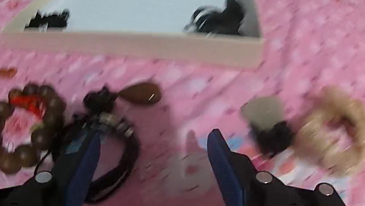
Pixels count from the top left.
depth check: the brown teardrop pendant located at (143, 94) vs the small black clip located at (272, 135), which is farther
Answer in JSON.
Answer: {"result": "brown teardrop pendant"}
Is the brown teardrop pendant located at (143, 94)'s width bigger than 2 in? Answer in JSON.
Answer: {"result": false}
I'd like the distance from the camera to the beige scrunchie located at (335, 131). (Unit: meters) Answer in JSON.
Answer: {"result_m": 0.132}
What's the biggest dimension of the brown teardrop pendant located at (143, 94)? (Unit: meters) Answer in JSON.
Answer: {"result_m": 0.031}
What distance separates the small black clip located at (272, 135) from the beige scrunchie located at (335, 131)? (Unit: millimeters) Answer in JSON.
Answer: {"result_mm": 65}
